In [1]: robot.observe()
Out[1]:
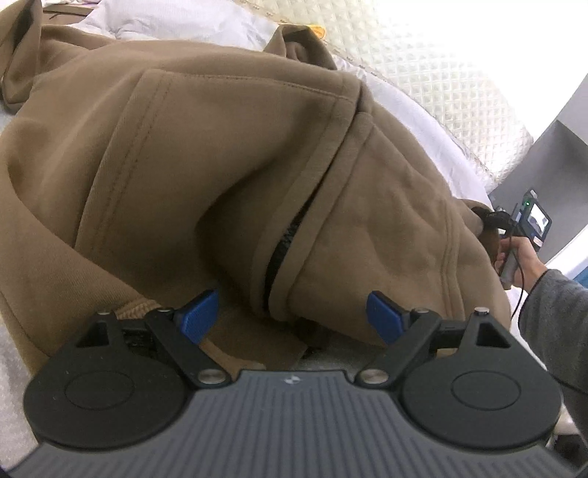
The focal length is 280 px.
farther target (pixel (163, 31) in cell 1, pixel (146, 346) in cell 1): Pixel (163, 31) in cell 1
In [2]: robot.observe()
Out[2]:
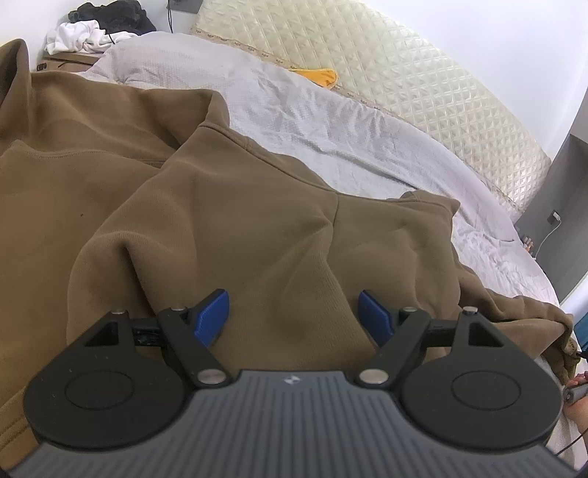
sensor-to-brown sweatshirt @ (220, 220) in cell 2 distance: 0.199 m
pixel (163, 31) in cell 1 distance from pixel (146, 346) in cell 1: 0.780 m
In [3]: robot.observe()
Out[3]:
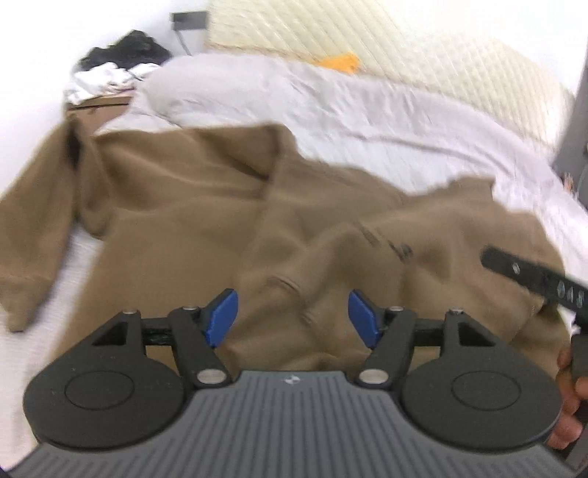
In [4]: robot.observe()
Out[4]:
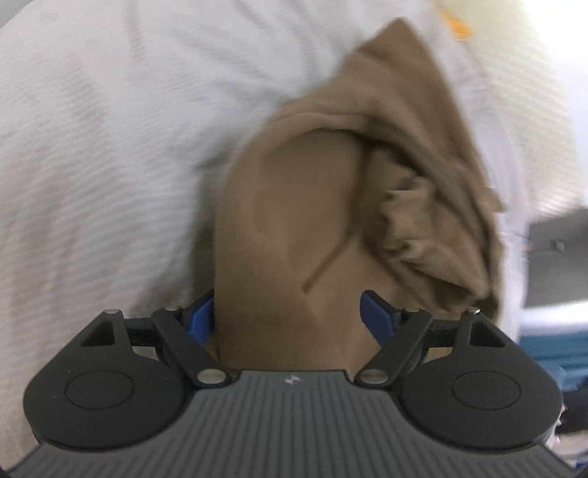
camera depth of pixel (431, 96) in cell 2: 0.967 m
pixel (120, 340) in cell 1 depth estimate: 0.070 m
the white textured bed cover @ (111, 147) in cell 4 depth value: 0.181 m
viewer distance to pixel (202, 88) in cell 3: 0.665 m
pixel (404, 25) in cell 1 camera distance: 0.866 m
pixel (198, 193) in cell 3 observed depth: 0.349 m
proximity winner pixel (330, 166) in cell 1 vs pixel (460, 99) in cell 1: Pixel (330, 166) in cell 1
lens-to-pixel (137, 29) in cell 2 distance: 0.827 m
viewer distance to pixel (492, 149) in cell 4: 0.796 m
